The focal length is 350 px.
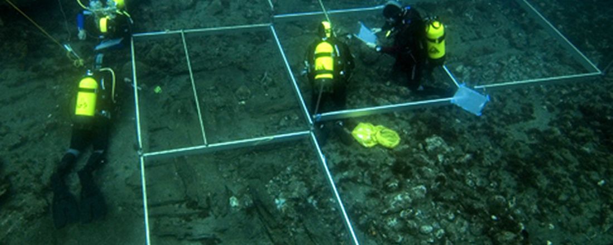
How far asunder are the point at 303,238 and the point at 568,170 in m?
4.48

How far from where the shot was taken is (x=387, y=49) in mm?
6008

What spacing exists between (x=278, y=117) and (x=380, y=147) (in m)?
1.76

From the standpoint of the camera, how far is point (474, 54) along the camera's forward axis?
766cm

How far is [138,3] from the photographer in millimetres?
7773

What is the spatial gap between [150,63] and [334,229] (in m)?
4.47

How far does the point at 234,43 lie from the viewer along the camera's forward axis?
7.16 m

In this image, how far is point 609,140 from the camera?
6246mm

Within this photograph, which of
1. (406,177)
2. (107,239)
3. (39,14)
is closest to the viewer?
(107,239)

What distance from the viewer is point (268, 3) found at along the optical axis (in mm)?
8227

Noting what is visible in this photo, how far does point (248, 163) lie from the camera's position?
17.7 ft

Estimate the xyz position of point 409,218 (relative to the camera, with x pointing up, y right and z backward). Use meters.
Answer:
(-1.35, 1.44, -4.97)

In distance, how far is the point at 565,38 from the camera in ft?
26.0

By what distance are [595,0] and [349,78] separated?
8331 mm

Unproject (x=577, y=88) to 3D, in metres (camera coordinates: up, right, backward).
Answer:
(0.68, 5.45, -7.12)

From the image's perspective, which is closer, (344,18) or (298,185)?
(298,185)

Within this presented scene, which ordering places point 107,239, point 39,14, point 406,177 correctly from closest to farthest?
point 107,239 → point 406,177 → point 39,14

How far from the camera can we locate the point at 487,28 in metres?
8.27

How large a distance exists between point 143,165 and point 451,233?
14.2ft

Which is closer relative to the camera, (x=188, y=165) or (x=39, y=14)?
(x=188, y=165)

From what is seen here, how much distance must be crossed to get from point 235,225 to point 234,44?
150 inches

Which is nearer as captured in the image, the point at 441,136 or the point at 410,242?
the point at 410,242

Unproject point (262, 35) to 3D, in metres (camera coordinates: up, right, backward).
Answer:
(1.80, -0.92, -7.36)
